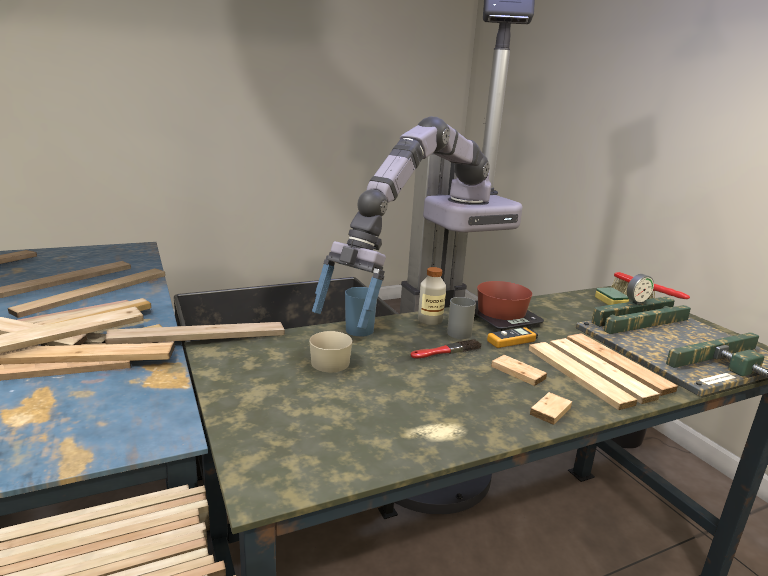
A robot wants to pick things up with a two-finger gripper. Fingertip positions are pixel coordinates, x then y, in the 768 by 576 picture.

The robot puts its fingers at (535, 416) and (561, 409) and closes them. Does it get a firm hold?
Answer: No

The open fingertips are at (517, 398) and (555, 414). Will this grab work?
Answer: No

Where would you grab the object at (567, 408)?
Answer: [[534, 401], [573, 416]]

